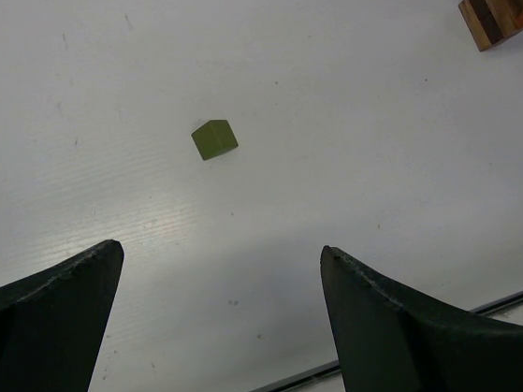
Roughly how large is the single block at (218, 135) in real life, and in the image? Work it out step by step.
Real size ≈ 3.7 cm
Opposite edges: (197, 146), (231, 130)
Size in the image = √((231 - 197)² + (146 - 130)²) = 38 px
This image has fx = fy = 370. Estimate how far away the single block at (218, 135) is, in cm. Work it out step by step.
Depth = focal length × real size / size in the image = 370 × 3.7 / 38 = 36.0 cm
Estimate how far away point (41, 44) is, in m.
0.350
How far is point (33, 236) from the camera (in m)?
0.331
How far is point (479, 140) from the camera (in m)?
0.392
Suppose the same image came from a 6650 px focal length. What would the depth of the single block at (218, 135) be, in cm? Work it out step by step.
Depth = focal length × real size / size in the image = 6650 × 3.7 / 38 = 647.5 cm
